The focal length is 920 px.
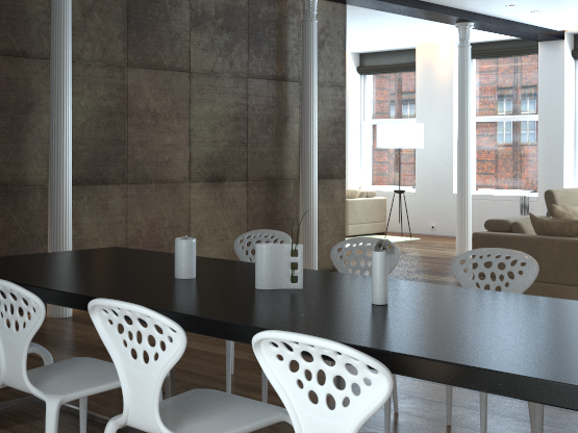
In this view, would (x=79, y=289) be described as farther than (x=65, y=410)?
No

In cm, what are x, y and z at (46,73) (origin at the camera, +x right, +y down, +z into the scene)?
(-192, -113, 721)

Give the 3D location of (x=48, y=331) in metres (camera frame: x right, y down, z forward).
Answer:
(-1.70, 0.81, 6.54)

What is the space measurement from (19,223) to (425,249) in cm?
664

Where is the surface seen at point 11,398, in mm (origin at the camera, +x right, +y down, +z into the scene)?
(-1423, 930, 4776)

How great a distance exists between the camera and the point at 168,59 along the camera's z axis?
8.14 m

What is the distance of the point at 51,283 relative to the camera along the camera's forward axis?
147 inches

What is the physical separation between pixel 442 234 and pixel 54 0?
28.9 feet

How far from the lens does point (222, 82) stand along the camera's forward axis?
8.65 m

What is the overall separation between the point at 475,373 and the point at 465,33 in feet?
31.2

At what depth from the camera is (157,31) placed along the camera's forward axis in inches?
316

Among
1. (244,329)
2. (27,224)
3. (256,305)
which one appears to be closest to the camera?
(244,329)

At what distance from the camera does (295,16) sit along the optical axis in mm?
9371

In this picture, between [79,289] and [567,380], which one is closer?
[567,380]

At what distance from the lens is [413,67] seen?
48.9ft

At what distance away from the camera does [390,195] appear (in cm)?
1510

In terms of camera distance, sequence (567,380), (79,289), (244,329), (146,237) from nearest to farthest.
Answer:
(567,380) < (244,329) < (79,289) < (146,237)

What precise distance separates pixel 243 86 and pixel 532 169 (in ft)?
20.9

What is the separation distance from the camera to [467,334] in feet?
9.06

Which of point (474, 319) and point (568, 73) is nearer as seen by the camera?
point (474, 319)

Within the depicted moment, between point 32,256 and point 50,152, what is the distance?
98.7 inches

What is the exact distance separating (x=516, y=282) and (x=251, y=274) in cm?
116

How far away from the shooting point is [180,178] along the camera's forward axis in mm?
8326
